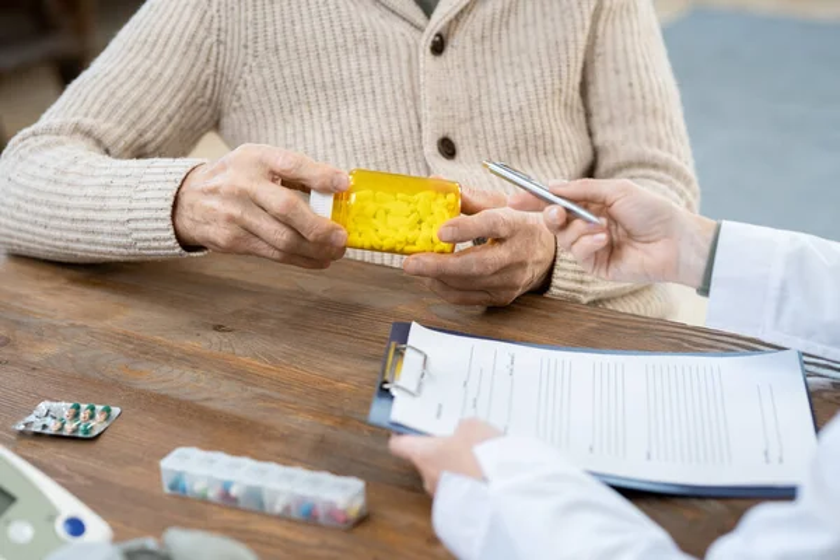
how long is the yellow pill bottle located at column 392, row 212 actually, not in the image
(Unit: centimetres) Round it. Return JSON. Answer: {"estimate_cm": 12}
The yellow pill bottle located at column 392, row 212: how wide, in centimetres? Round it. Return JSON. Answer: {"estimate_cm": 6}
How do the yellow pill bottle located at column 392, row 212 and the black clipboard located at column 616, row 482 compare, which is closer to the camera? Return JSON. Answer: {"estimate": "black clipboard"}
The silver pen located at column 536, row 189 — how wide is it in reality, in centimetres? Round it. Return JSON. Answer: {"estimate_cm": 1}
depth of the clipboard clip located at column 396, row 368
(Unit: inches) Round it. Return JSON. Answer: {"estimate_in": 41}
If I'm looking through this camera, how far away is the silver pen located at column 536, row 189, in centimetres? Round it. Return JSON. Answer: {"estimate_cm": 111}
